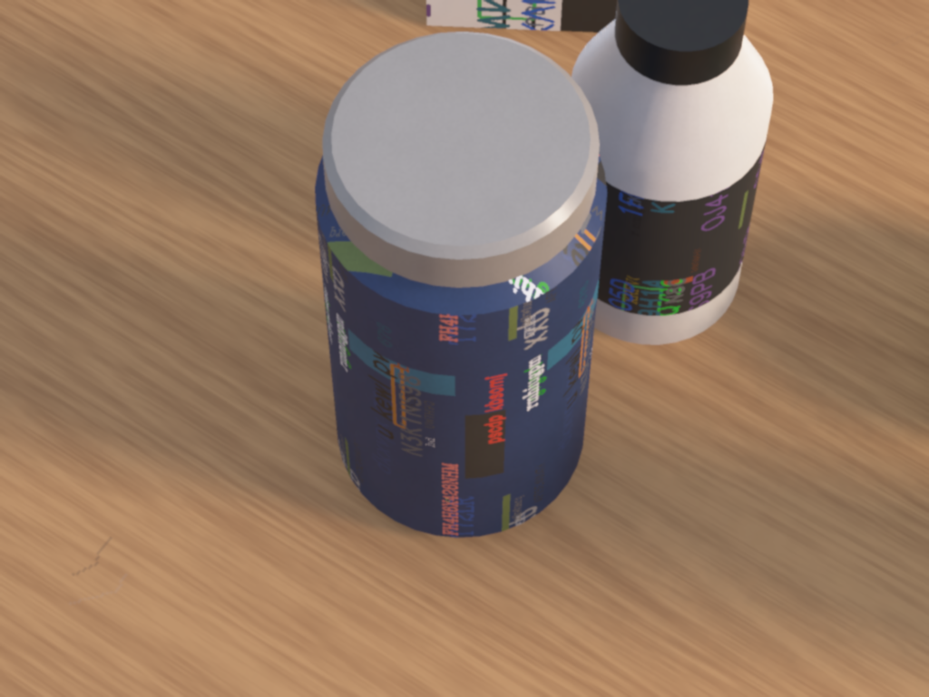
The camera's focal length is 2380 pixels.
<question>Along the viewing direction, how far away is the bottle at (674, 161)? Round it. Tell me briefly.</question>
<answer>The bottle at (674, 161) lies at roughly 56 centimetres from the camera.</answer>
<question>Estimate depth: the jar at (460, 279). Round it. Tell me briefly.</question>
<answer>The jar at (460, 279) sits 49 centimetres from the camera.</answer>
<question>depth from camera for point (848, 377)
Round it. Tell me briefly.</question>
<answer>The range from the camera to point (848, 377) is 63 centimetres.</answer>
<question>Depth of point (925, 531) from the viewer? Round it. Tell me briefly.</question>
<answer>The depth of point (925, 531) is 60 centimetres.</answer>
